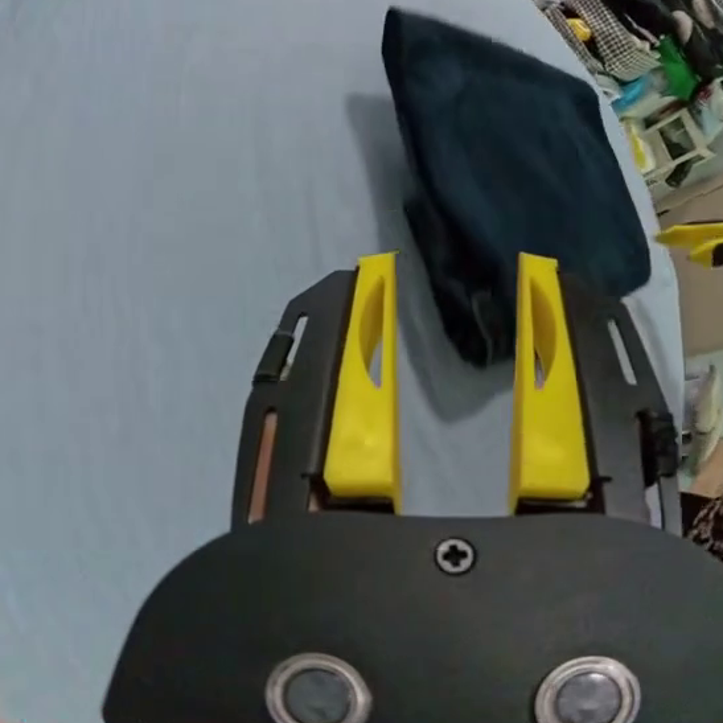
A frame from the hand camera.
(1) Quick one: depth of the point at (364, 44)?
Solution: Approximately 28.0 cm.
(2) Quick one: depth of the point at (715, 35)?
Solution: Approximately 65.5 cm.
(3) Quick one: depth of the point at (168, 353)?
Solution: Approximately 20.8 cm.
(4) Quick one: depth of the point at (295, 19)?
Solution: Approximately 25.2 cm.
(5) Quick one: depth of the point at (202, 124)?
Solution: Approximately 22.1 cm.
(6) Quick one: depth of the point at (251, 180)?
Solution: Approximately 23.4 cm.
